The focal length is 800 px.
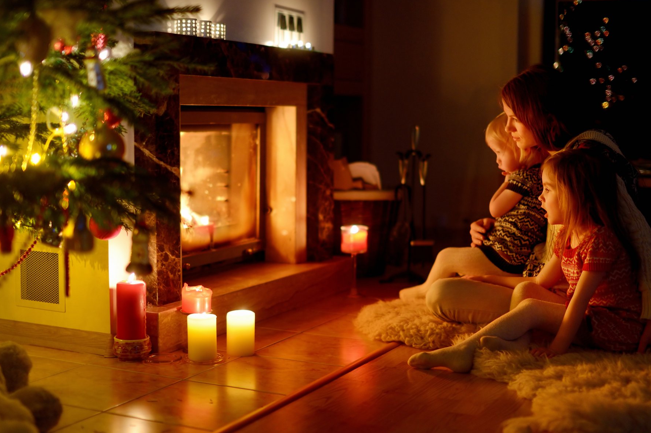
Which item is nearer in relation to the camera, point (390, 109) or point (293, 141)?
point (293, 141)

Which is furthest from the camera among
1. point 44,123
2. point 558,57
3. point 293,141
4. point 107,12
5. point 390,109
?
point 390,109

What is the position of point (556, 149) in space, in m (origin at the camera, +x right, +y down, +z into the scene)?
(0.82, -0.24, 2.84)

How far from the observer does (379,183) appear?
4.32m

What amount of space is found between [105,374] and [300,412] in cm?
72

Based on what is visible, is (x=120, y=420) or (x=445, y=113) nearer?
(x=120, y=420)

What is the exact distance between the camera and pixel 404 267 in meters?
4.42

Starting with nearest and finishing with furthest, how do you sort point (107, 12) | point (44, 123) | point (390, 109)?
1. point (107, 12)
2. point (44, 123)
3. point (390, 109)

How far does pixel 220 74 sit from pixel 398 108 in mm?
2703

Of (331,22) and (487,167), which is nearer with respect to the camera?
(331,22)

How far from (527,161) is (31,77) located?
5.86ft

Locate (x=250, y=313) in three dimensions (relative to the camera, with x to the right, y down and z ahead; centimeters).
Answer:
(-25, 33, 273)

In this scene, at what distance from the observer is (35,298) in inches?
114

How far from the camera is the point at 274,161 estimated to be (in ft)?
12.3

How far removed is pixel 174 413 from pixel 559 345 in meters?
1.20

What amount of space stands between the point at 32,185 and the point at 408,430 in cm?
109

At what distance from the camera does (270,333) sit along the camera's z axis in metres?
3.08

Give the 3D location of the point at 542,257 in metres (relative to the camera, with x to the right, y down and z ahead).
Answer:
(0.81, 0.15, 2.99)

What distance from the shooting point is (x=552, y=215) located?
8.52 feet

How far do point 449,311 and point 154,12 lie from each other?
1516 mm

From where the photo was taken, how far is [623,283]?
2.53 metres

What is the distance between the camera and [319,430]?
203 centimetres

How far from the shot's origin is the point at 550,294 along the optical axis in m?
2.72
